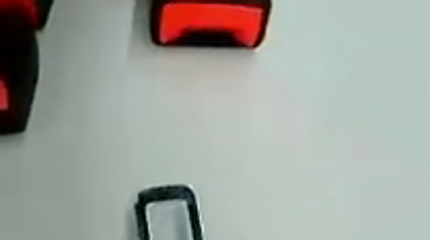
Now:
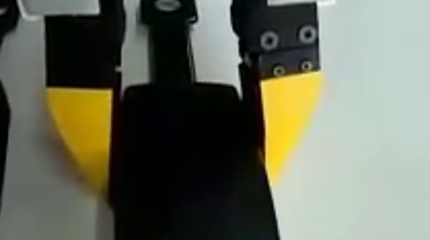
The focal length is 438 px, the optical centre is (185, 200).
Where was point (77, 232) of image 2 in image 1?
[113, 12]
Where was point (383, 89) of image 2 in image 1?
out of view
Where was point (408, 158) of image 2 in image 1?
[376, 1]
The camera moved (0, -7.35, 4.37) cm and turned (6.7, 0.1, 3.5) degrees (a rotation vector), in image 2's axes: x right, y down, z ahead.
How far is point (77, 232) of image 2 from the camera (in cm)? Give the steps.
In image 1: (113, 12)
Lens distortion: too large to triangulate
Depth: about 15.0 cm
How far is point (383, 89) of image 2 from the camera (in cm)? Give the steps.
In image 1: out of view, so can't triangulate
Depth: about 19.4 cm
